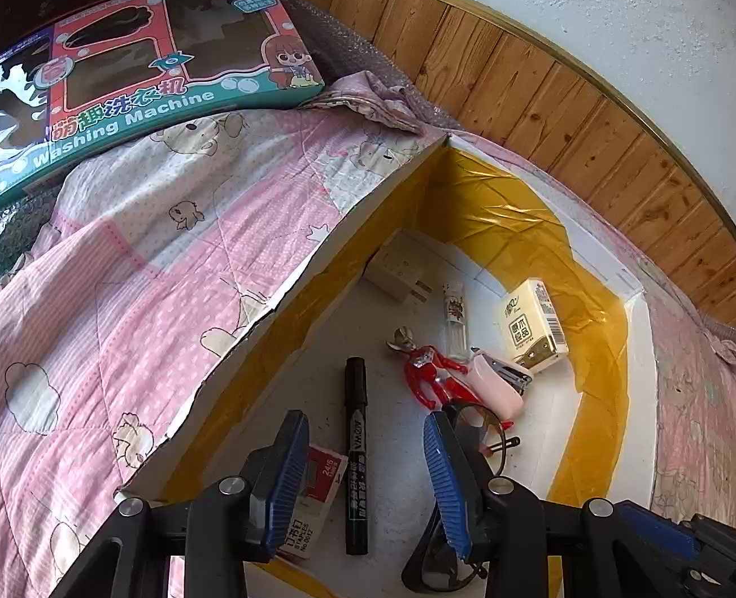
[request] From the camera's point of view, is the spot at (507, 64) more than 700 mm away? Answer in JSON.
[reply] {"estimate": false}
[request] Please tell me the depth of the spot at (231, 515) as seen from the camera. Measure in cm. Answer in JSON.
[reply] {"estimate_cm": 6.3}
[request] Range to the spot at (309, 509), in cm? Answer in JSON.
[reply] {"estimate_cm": 17.5}
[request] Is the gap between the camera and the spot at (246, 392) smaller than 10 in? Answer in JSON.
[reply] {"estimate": true}
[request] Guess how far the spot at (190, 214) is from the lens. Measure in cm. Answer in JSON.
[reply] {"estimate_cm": 28.2}
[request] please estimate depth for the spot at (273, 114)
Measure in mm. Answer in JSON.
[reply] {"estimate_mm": 351}
